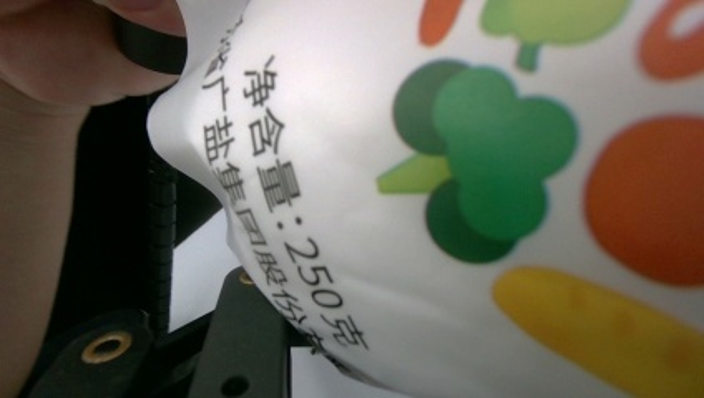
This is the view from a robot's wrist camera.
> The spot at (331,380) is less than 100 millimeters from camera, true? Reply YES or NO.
NO.
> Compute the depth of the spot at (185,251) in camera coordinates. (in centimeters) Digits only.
33.5
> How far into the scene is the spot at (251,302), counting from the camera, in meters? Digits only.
0.077
